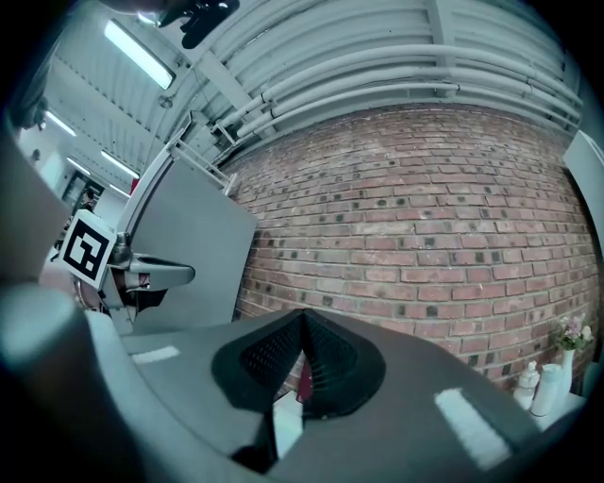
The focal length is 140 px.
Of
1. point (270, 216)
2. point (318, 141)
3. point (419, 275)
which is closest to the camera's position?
point (419, 275)

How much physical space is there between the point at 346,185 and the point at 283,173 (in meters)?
0.491

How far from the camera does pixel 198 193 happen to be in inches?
17.76

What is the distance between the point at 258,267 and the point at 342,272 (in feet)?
1.415

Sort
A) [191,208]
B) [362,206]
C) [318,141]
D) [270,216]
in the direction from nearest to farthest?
[191,208] → [362,206] → [270,216] → [318,141]

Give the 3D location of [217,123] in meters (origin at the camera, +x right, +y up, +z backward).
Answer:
(-0.926, 1.223, -1.118)

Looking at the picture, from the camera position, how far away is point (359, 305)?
0.442m

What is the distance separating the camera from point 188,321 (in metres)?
0.399

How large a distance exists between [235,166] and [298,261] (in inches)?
59.62

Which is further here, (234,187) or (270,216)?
(234,187)

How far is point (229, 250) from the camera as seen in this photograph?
0.588 m

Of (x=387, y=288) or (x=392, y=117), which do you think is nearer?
(x=387, y=288)

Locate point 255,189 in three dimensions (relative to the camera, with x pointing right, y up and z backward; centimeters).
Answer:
(-38.1, 37.8, -102.6)

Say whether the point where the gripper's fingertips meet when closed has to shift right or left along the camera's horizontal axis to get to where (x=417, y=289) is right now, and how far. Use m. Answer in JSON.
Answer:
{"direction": "right", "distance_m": 0.368}

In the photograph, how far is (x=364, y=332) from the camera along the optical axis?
0.071m

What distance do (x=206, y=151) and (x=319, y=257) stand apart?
2.020 metres

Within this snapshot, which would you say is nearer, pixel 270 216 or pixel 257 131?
pixel 270 216

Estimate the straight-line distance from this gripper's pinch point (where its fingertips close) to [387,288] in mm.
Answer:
435

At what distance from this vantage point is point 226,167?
1.641 m

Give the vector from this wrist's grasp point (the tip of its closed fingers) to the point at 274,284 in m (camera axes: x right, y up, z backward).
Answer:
(-0.135, -0.158, -0.521)

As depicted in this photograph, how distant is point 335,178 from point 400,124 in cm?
58.5

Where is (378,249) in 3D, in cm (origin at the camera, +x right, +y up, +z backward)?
(26.7, -4.0, -48.1)

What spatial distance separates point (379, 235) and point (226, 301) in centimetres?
69.9

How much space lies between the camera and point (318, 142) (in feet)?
2.958

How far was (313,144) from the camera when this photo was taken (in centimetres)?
91.3

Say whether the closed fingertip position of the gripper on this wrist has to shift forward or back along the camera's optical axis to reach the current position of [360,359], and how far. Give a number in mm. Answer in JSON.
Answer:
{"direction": "back", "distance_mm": 59}

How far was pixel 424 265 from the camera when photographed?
15.25 inches
